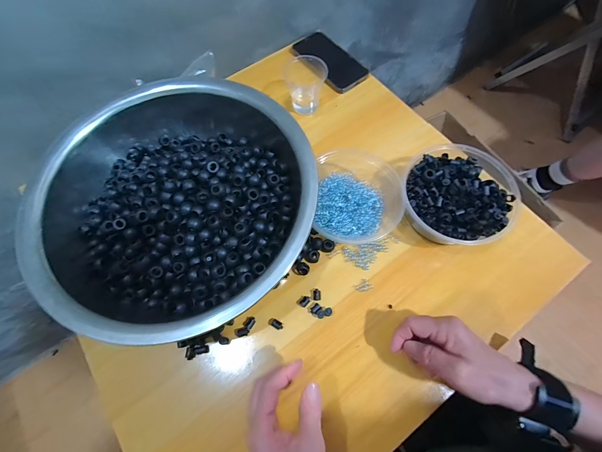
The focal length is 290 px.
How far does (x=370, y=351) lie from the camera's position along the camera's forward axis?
35.2 cm

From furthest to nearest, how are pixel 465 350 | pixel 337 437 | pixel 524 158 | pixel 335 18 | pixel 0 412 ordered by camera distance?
pixel 524 158
pixel 0 412
pixel 335 18
pixel 337 437
pixel 465 350

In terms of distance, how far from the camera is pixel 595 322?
2.655 ft

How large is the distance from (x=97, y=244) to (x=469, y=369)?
17.45 inches

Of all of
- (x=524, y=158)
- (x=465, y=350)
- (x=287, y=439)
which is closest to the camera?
(x=287, y=439)

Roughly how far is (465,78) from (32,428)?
1.855 m

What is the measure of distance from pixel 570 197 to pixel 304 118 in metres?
1.139

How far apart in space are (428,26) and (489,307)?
31.63 inches

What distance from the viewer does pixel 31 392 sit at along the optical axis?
782 millimetres

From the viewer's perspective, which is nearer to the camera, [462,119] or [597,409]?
[597,409]

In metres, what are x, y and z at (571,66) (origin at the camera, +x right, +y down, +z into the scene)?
(1.015, -0.598, 1.078)

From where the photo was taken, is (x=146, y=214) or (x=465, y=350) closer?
(x=465, y=350)

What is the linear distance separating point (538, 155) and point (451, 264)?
3.191 feet

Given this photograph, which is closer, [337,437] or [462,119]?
[337,437]

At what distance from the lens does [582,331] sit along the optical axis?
805 millimetres

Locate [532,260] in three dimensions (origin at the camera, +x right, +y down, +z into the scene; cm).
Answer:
(31.2, 4.6, 38.9)

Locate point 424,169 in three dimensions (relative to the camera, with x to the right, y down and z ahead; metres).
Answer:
(0.164, -0.075, 0.382)

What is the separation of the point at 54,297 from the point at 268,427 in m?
0.242

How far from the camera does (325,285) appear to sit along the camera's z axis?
382 millimetres

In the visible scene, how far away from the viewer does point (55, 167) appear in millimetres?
348

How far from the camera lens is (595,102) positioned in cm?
111.1

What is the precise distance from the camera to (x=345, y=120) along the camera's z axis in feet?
1.634

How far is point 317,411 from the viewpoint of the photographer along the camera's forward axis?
0.856ft
